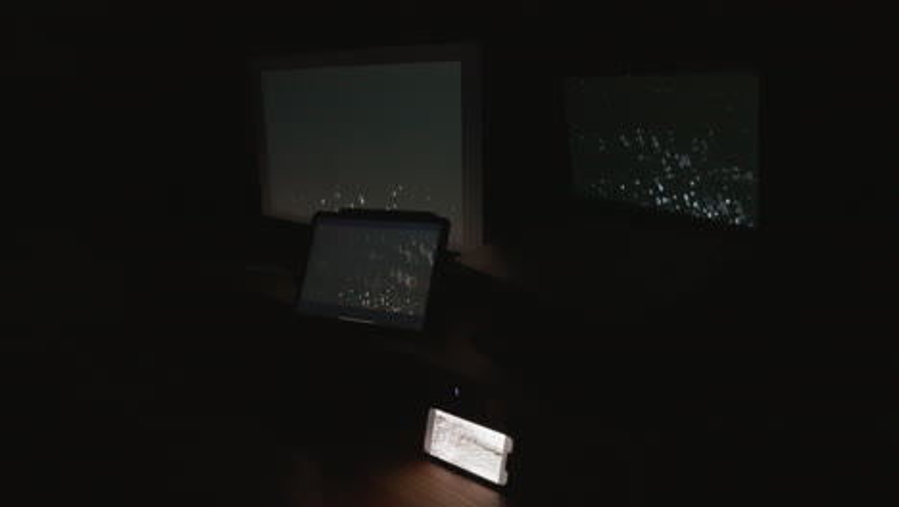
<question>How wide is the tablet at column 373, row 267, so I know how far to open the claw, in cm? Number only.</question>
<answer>22.7</answer>
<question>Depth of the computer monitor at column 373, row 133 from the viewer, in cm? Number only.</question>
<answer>176.0</answer>
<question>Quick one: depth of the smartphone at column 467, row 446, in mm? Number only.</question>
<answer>1537</answer>
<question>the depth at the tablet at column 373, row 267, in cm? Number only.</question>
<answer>152.4</answer>
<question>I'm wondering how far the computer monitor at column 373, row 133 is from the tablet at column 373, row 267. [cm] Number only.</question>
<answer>33.2</answer>
